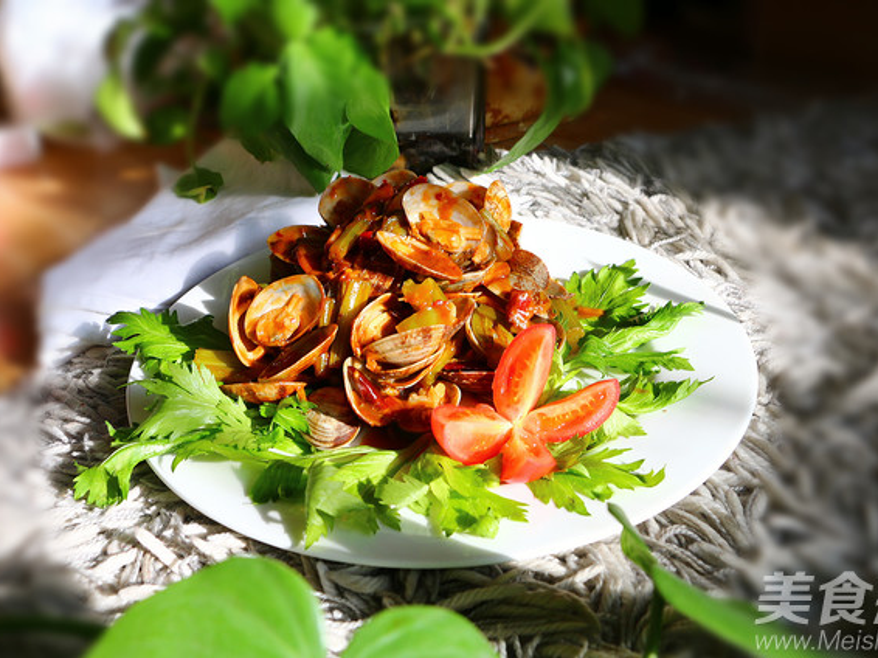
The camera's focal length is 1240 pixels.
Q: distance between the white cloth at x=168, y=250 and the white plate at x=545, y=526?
22.9 centimetres

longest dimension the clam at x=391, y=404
4.2 centimetres

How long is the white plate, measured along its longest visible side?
21.9 centimetres

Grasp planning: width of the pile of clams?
13.0 centimetres

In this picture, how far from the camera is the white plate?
43.3 centimetres

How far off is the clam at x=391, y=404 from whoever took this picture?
46.6 centimetres

